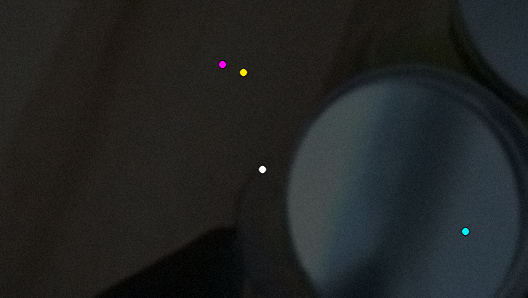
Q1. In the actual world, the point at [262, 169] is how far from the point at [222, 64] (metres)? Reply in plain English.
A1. In the real scene, the point at [262, 169] and the point at [222, 64] are separated by 0.042 meters, point to point.

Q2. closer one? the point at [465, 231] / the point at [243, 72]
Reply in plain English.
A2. Comparing the point at [465, 231] and the point at [243, 72], the smaller distance from the camera belongs to the point at [465, 231].

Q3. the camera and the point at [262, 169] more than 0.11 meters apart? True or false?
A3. true

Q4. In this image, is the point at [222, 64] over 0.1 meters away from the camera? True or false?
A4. true

